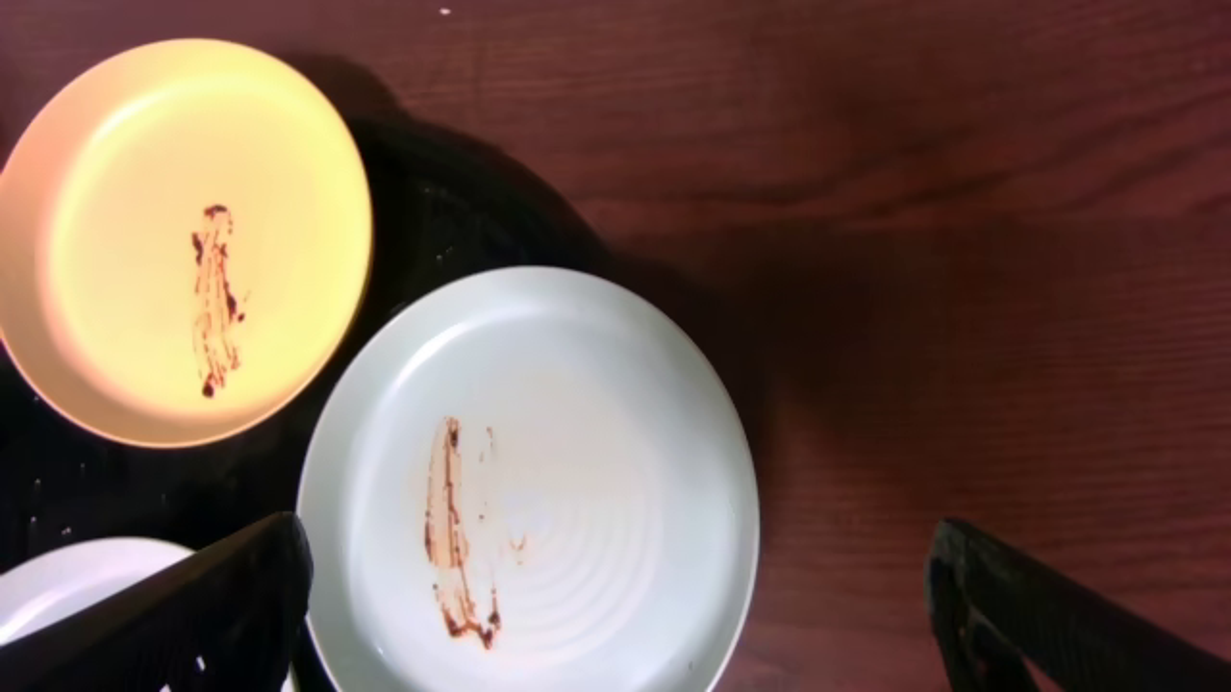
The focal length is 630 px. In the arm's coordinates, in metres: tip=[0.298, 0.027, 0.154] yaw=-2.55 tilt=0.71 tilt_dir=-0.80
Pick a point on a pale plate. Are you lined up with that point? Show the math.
Pale plate: pixel (601, 527)
Where the gripper would land, going straight down: (668, 537)
Gap right in the picture ≈ -0.026 m
Gap up in the picture ≈ 0.003 m
Picture right, in the arm's axes = (cos(yaw), sin(yaw)) = (cos(-2.55), sin(-2.55)) = (-0.830, -0.558)
Picture up, in the arm's axes = (-sin(yaw), cos(yaw)) = (0.558, -0.830)
Move = gap right × picture right + gap up × picture up = -0.026 × (-0.830, -0.558) + 0.003 × (0.558, -0.830) = (0.023, 0.012) m
Target = tip + move = (0.298, 0.027) + (0.023, 0.012) = (0.321, 0.039) m
Distance to move = √(0.023² + 0.012²) = 0.026 m
Lined up (within 0.02 m)? 0.026 ≥ 0.02, so no
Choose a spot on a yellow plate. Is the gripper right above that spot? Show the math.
Yellow plate: pixel (185, 208)
Where the gripper would land, going straight down: (668, 537)
Gap right in the picture ≈ -0.233 m
Gap up in the picture ≈ 0.150 m
Picture right, in the arm's axes = (cos(yaw), sin(yaw)) = (cos(-2.55), sin(-2.55)) = (-0.830, -0.558)
Picture up, in the arm's axes = (-sin(yaw), cos(yaw)) = (0.558, -0.830)
Move = gap right × picture right + gap up × picture up = -0.233 × (-0.830, -0.558) + 0.150 × (0.558, -0.830) = (0.277, 0.006) m
Target = tip + move = (0.298, 0.027) + (0.277, 0.006) = (0.575, 0.033) m
Distance to move = √(0.277² + 0.006²) = 0.277 m
Lined up (within 0.02 m)? 0.277 ≥ 0.02, so no
